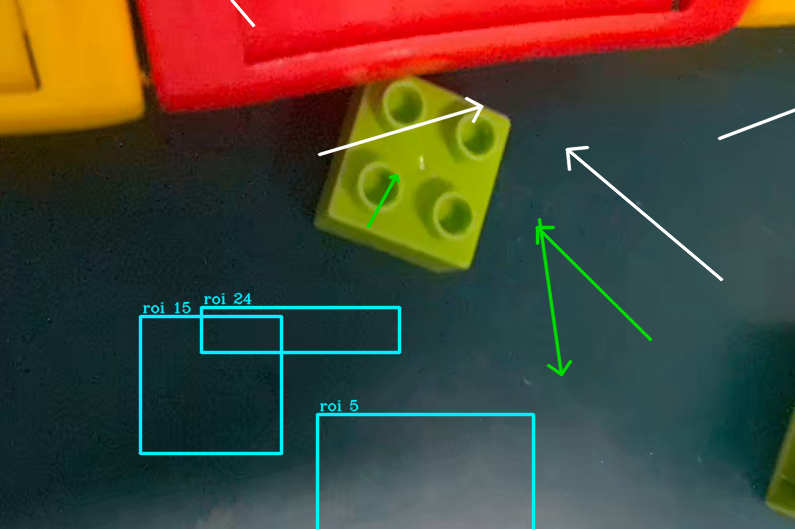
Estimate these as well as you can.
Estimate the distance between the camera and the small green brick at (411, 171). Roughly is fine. 6 inches.
